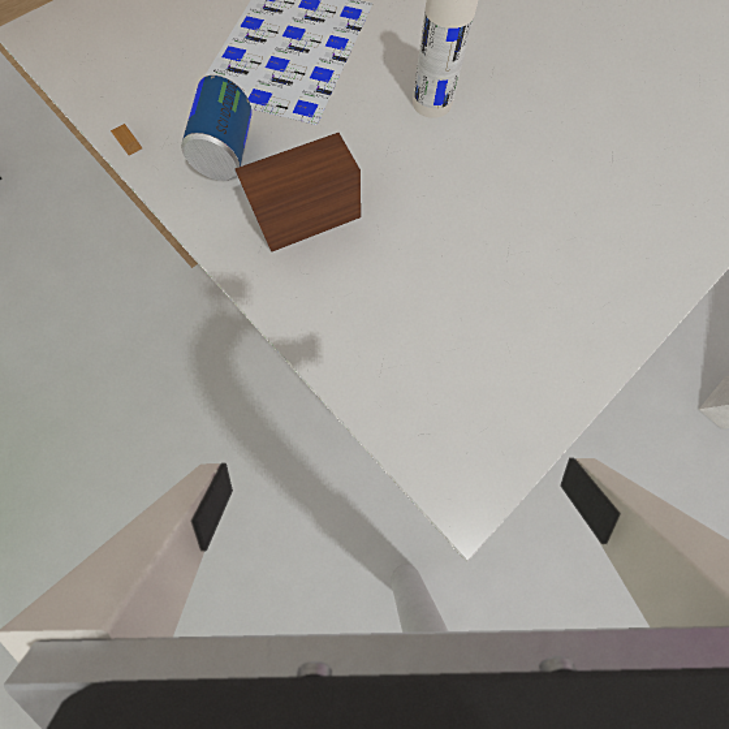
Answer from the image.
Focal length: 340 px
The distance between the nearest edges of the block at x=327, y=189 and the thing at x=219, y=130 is 60 millimeters.
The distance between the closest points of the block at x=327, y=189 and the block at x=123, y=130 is 217 millimeters.
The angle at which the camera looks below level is 74 degrees.
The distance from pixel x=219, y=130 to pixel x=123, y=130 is 190 millimeters.
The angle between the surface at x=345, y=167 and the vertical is 89 degrees.
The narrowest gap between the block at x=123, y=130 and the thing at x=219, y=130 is 95 millimeters.
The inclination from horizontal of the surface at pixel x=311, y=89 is 0 degrees.
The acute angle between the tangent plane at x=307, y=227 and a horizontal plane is 90 degrees.
